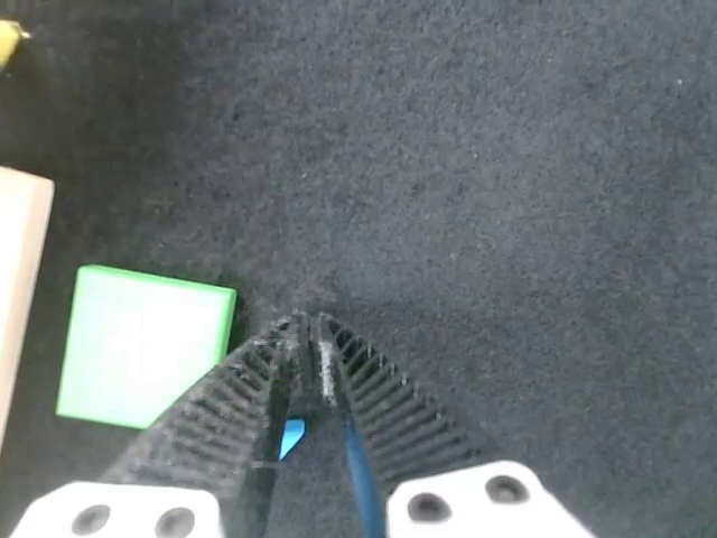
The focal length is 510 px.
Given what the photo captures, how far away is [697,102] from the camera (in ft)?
0.437

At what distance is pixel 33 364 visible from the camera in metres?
0.126

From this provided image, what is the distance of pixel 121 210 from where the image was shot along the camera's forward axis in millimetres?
125

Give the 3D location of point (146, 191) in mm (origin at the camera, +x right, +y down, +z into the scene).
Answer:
(-50, -17, 125)

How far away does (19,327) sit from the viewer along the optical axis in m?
0.123

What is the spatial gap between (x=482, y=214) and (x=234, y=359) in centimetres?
7.1

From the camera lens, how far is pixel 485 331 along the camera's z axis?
133mm

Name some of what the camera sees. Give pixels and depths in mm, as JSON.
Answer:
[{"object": "green square", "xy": [146, 348], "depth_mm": 119}]

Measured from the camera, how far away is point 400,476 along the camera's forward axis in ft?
0.263

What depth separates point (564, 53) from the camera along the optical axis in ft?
0.426

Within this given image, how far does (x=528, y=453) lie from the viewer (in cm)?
13.6

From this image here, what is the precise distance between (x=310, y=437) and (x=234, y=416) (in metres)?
0.047

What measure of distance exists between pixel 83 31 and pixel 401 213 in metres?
0.088

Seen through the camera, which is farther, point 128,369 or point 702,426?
point 702,426

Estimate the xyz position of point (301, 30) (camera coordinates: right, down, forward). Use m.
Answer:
(-0.012, -0.056, 0.125)

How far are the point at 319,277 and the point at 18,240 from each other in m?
0.070
